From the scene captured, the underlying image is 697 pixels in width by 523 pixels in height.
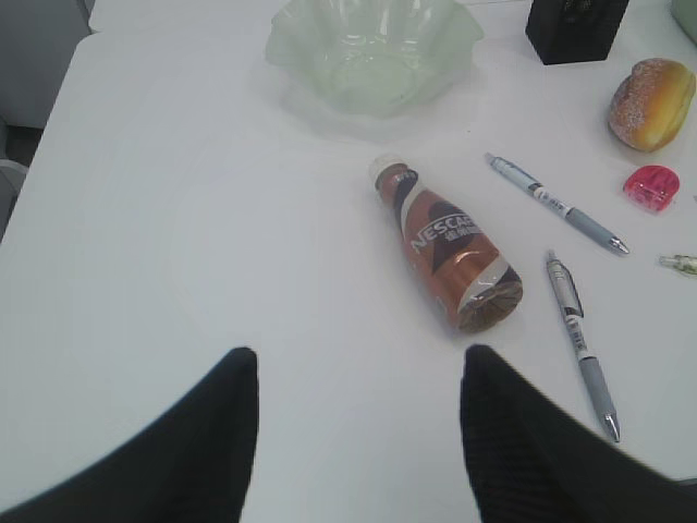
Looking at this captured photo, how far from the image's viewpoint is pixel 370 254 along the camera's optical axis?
17.18 inches

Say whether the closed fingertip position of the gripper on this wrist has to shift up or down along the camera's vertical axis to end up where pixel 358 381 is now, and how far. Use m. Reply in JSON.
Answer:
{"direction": "down", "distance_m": 0.062}

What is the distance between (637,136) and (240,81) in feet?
1.322

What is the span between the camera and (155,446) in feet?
0.260

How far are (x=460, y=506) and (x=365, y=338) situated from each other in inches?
4.84

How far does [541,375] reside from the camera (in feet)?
1.207

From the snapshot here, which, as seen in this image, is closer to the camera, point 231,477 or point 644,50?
point 231,477

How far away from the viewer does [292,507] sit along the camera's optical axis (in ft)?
1.043

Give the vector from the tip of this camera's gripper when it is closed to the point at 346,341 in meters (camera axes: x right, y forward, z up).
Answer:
(-0.005, 0.265, -0.039)

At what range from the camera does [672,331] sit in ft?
1.274

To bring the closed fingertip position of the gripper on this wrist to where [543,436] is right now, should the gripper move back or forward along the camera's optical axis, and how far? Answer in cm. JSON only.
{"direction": "back", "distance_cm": 3.9}

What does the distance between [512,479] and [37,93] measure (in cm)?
169.1

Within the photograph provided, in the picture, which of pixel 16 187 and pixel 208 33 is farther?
pixel 16 187

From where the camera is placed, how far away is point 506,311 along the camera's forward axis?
377 mm

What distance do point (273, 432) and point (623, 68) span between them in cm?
53.0

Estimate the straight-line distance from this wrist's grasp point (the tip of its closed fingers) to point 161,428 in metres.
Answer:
0.048

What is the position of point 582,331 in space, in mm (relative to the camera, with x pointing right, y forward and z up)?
(164, 381, -62)

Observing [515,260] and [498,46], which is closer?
[515,260]

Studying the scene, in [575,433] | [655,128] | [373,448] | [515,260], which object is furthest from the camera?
[655,128]

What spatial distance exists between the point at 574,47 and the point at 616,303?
0.318 metres

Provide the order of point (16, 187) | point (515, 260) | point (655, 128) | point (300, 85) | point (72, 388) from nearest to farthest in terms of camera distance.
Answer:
1. point (72, 388)
2. point (515, 260)
3. point (655, 128)
4. point (300, 85)
5. point (16, 187)

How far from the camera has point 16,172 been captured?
54.84 inches

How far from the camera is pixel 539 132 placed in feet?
1.738

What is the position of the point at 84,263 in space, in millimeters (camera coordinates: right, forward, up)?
(-216, 439, -16)

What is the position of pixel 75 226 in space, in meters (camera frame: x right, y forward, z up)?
(-0.237, 0.467, 0.016)

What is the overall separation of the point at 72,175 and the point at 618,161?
0.510 meters

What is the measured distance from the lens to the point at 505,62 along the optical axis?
0.605 m
